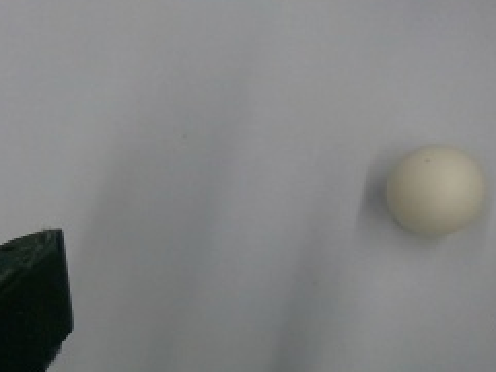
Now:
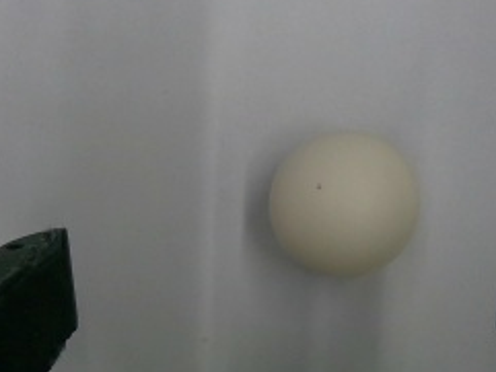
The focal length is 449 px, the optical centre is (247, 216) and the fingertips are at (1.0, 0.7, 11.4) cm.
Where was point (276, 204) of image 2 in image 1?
[391, 190]
